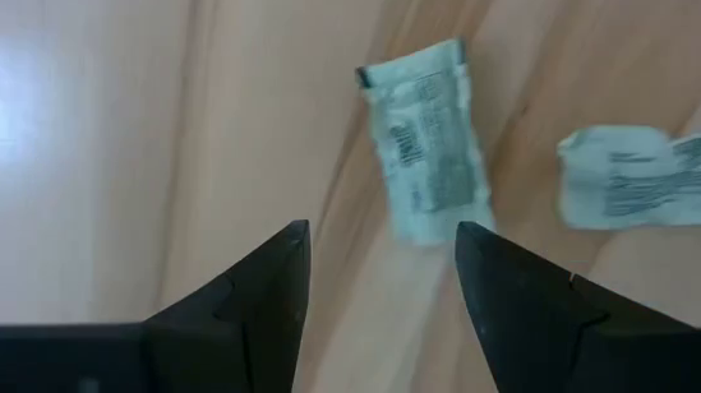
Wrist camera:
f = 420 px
fingertips to the pale green paper sachet at column 415, row 86 - 4.2 centimetres
